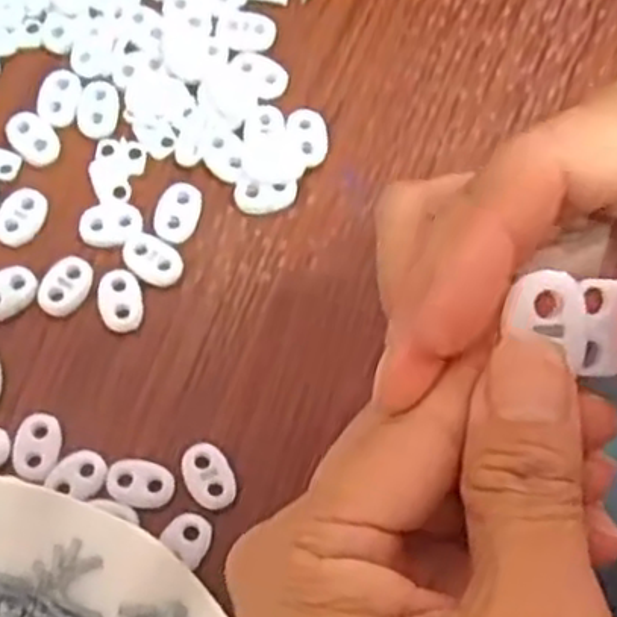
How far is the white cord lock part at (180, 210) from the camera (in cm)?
34.5
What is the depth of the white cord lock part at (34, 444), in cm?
32.3
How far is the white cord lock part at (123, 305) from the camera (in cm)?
33.9
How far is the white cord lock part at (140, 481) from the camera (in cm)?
31.9
